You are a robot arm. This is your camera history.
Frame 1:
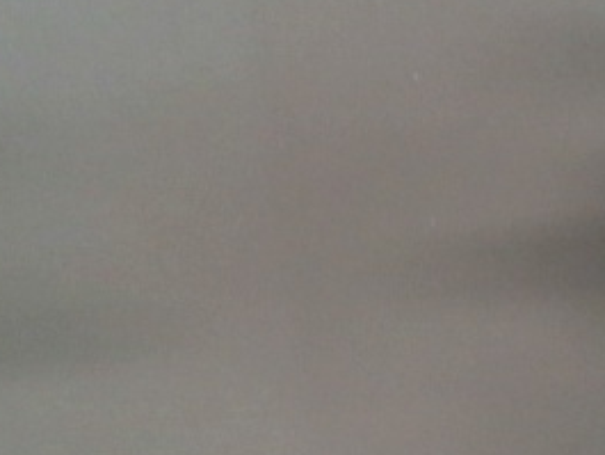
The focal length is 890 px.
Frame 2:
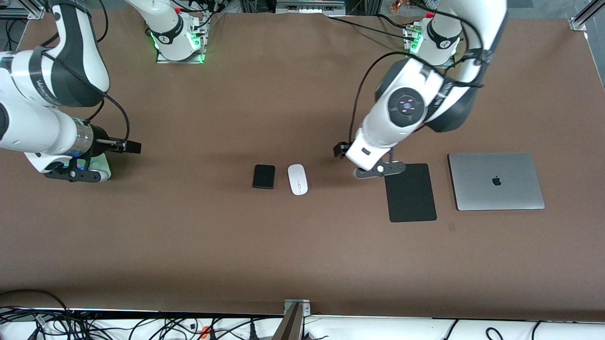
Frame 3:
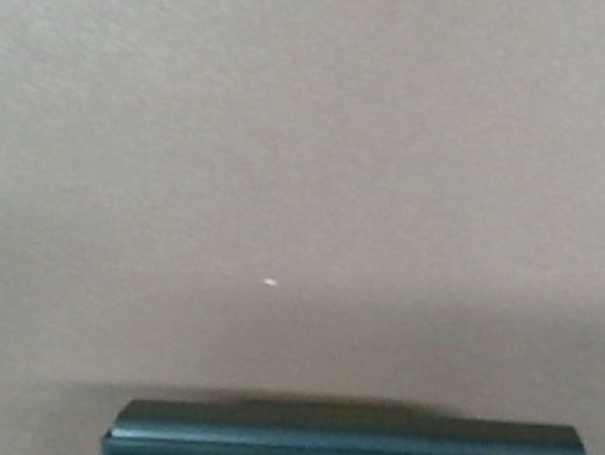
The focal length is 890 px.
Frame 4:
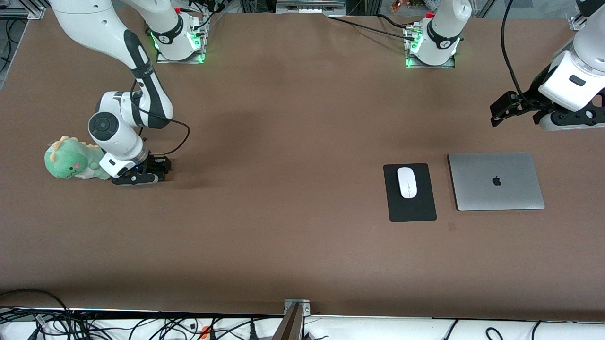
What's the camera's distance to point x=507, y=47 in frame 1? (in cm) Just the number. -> 39.1
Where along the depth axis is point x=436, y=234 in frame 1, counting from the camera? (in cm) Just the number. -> 42.3
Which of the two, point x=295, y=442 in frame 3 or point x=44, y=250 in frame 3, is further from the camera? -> point x=44, y=250 in frame 3
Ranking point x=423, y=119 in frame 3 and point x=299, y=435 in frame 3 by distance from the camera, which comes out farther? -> point x=423, y=119 in frame 3
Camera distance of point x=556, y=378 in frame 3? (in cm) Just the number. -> 16.7
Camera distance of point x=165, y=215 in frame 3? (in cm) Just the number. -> 16.5
